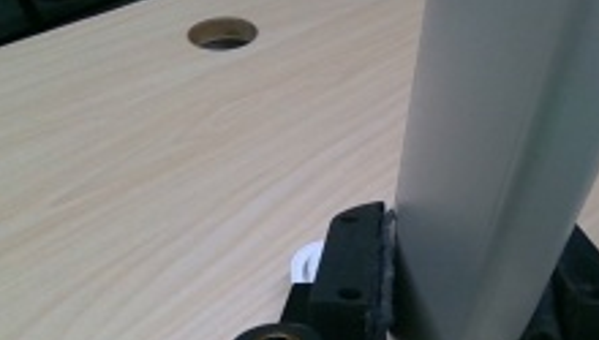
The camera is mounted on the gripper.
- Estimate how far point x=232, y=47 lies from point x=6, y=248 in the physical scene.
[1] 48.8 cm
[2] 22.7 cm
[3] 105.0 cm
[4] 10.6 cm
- [2] 22.7 cm
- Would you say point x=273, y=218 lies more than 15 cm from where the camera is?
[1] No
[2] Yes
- [2] Yes
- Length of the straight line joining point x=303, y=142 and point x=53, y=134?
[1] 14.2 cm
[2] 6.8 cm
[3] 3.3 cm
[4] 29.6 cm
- [1] 14.2 cm
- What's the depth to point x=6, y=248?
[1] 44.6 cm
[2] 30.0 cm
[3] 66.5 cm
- [2] 30.0 cm
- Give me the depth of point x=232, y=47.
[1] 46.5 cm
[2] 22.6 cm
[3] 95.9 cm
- [1] 46.5 cm
